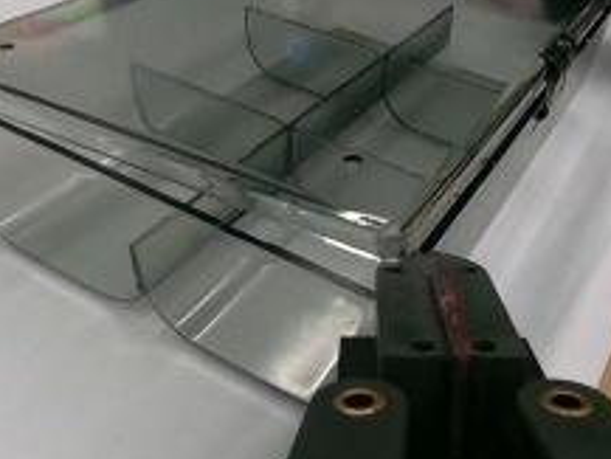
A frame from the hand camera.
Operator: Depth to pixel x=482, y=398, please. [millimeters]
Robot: about 74 mm
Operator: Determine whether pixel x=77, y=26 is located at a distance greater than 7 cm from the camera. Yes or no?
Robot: yes
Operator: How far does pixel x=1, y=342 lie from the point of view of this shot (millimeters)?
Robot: about 149 mm
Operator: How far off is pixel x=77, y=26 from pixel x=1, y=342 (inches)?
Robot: about 3.3 in
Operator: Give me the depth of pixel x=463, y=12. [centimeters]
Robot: about 24.8 cm
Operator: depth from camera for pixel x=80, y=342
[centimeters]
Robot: about 14.9 cm
